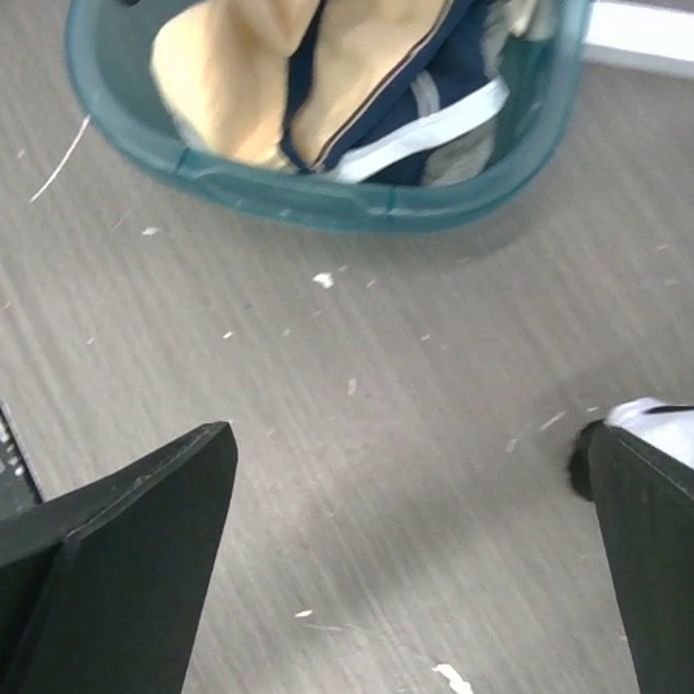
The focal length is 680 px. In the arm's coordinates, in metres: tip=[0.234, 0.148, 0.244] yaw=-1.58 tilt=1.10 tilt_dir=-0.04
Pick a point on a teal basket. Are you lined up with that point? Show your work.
Teal basket: pixel (111, 30)
Spot straight below the gripper: (387, 483)
Error right in the image ≈ -0.143 m
Error up in the image ≈ 0.220 m
Image right, in the arm's axes = (cos(yaw), sin(yaw)) = (cos(-1.58), sin(-1.58)) = (-0.009, -1.000)
Image up, in the arm's axes = (-sin(yaw), cos(yaw)) = (1.000, -0.009)
Move = error right · image right + error up · image up = -0.143 · (-0.009, -1.000) + 0.220 · (1.000, -0.009) = (0.221, 0.141) m
New position = tip + move = (0.234, 0.148) + (0.221, 0.141) = (0.455, 0.289) m
Distance to move = √(0.221² + 0.141²) = 0.262 m
Lined up (within 0.02 m)? 0.262 ≥ 0.02, so no
